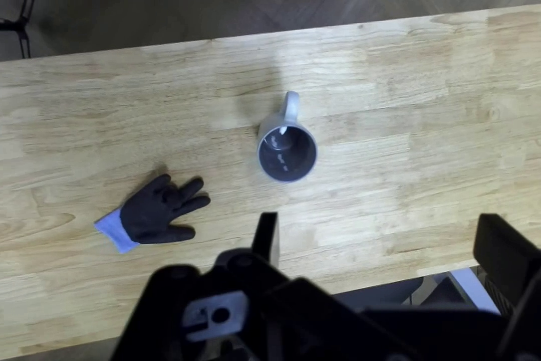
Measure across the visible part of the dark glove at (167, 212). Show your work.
Actual span ≈ 18.8 cm
Edge pixels: (118, 249), (202, 186)
Span in the image = √((202 − 118)² + (249 − 186)²) = 105 px
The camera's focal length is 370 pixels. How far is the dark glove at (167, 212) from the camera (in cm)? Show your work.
Distance = focal length × actual span / span in the image = 370 × 18.8 / 105 = 66.2 cm
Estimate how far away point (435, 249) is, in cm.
76.9
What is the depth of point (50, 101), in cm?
54.3
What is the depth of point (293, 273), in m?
0.731
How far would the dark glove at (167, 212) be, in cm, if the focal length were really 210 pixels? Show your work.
Distance = focal length × actual span / span in the image = 210 × 18.8 / 105 = 37.6 cm
